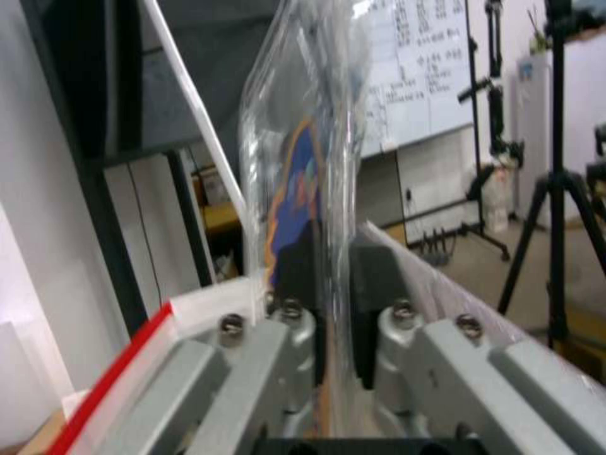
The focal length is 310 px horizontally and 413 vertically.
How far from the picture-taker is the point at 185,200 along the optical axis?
123.5cm

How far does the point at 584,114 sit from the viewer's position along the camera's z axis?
2387mm

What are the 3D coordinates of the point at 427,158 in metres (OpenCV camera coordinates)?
(1.049, -0.466, 2.587)

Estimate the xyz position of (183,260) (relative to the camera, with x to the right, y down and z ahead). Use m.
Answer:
(-0.492, 0.086, 1.251)

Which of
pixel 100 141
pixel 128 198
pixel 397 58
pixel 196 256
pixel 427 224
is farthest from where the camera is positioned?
pixel 427 224

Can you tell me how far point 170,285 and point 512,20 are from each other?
109.58 inches

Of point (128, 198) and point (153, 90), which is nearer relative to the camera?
point (153, 90)

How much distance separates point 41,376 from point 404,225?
97.74 inches

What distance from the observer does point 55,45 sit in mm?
642

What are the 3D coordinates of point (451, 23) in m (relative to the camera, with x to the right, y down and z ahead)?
(1.062, -1.122, 2.166)

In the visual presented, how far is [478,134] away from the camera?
229.6 centimetres

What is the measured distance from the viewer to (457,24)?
7.133 ft

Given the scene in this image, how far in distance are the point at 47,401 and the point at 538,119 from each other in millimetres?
3295

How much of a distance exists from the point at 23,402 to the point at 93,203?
346 mm

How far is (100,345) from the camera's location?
0.78m

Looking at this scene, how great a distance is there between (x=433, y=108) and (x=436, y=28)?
1.366 ft

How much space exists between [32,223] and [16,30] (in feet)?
1.08

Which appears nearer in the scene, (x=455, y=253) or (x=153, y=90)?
(x=153, y=90)

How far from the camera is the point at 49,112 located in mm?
728

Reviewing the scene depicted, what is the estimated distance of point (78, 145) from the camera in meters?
0.68

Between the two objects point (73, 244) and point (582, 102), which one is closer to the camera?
point (73, 244)

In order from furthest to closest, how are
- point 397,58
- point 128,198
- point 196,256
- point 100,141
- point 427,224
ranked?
point 427,224 → point 397,58 → point 196,256 → point 128,198 → point 100,141

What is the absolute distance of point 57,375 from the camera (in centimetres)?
65.9
